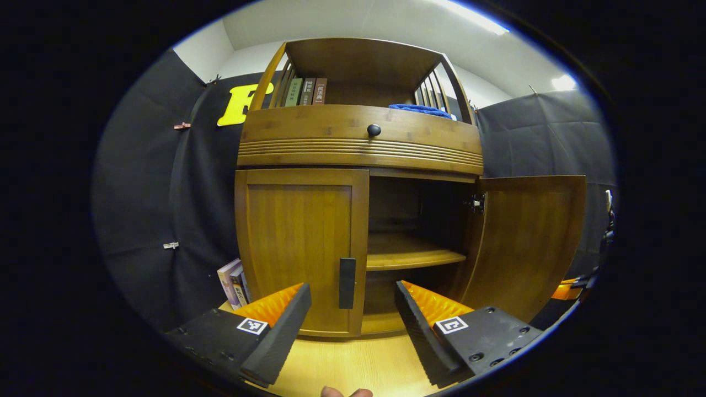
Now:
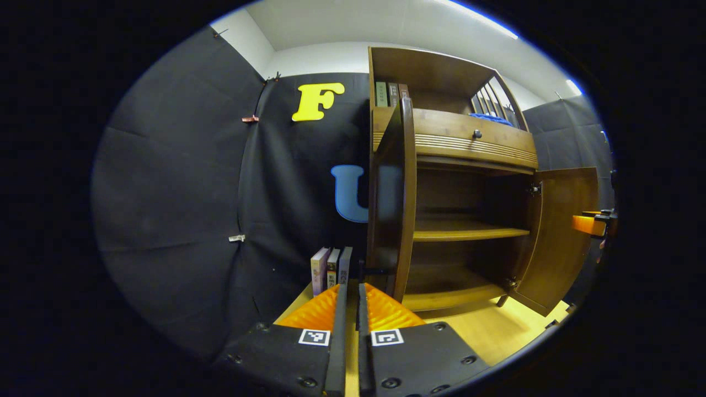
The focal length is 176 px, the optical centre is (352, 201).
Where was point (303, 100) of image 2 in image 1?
[230, 103]
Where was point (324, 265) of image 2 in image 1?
[229, 278]
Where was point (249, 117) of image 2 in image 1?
[180, 124]
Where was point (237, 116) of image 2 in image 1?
[169, 124]
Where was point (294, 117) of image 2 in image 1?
[219, 121]
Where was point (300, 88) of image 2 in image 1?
[231, 90]
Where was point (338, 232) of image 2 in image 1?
hidden
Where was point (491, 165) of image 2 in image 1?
[395, 172]
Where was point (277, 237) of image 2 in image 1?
[204, 245]
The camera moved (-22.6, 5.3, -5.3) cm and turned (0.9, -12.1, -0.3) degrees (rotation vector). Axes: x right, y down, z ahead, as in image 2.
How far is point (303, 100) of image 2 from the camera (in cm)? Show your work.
Same point in image 1: (230, 103)
Lens distortion: too large to triangulate
Depth by eye ≈ 84.1 cm
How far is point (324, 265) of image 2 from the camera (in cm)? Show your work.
Same point in image 1: (229, 278)
Lens distortion: too large to triangulate
Depth by eye ≈ 58.3 cm
